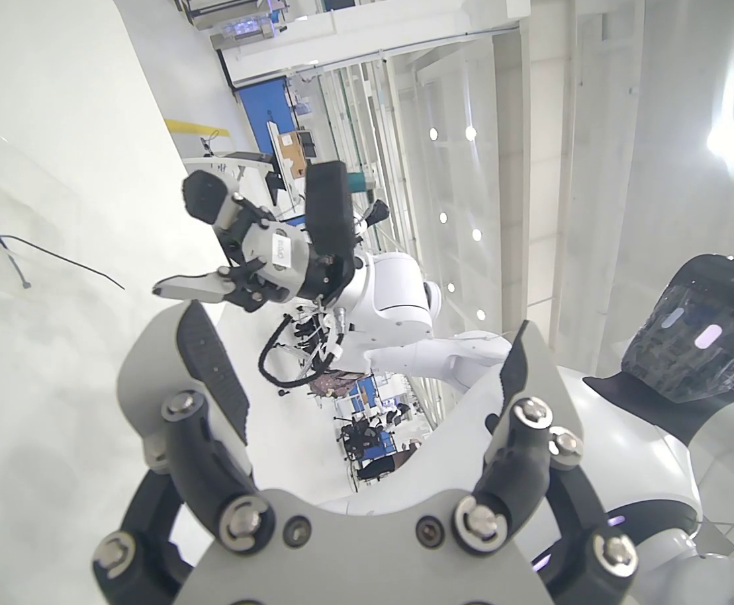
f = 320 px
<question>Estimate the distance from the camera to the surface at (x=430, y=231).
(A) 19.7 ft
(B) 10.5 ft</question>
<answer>A</answer>
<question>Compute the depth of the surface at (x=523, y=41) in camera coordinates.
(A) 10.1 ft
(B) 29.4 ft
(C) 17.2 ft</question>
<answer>A</answer>
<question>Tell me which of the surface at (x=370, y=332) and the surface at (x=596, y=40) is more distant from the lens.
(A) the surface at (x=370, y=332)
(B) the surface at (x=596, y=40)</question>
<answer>B</answer>
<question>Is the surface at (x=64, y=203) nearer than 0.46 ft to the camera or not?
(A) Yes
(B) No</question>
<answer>B</answer>
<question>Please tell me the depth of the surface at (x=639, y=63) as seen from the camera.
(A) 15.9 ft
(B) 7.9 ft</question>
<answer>B</answer>
